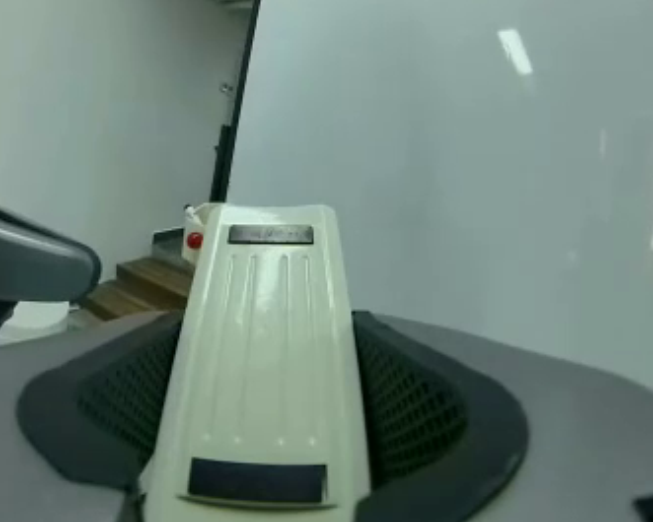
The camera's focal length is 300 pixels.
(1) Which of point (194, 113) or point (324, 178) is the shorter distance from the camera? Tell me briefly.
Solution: The nearer to the camera, of point (194, 113) and point (324, 178), is point (324, 178).
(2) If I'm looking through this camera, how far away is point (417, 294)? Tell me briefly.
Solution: Relative to the camera, point (417, 294) sits at a depth of 18.1 inches.
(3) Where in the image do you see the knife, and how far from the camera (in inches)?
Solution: I can't answer that: there isn't a knife in the photo.
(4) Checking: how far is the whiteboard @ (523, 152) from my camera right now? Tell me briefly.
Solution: The whiteboard @ (523, 152) is at a depth of 14.0 inches.
